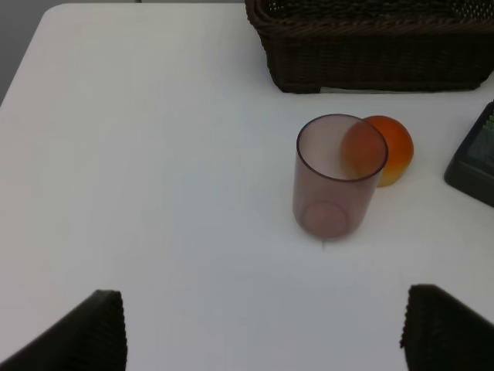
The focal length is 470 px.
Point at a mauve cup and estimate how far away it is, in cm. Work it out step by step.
Location: (342, 151)
Endpoints: (336, 238), (344, 115)
Size in pixels = √((344 - 336)² + (238 - 115)²) = 123 px
True size ≈ 10.7 cm
Distance from the camera = focal length · true size / size in pixels = 470 · 10.7 / 123 = 40.9 cm
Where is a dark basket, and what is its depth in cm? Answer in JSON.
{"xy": [398, 45], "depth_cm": 46.1}
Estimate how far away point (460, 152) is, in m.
0.43
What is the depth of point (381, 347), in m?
0.37
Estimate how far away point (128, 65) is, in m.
0.57
